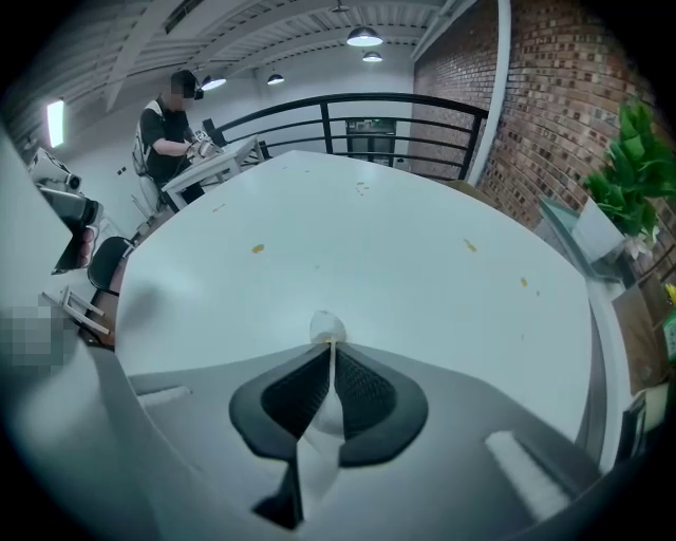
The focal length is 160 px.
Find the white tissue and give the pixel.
x=325, y=328
